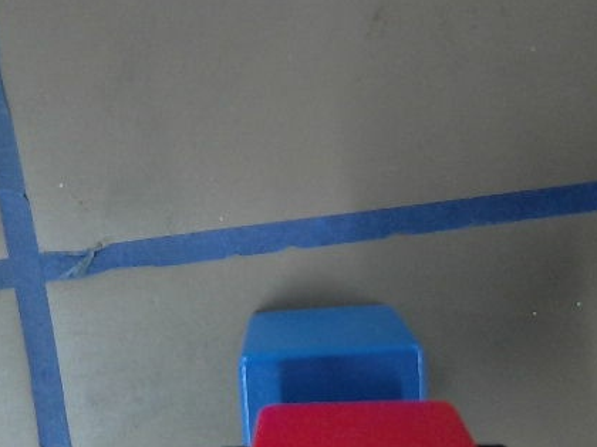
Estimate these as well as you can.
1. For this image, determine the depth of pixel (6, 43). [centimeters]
21.2 cm
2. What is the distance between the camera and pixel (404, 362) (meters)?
0.173 m
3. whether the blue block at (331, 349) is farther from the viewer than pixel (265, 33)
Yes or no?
No
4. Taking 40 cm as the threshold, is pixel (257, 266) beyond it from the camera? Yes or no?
No
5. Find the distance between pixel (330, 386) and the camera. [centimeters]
17.5 cm
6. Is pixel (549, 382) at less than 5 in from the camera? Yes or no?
No
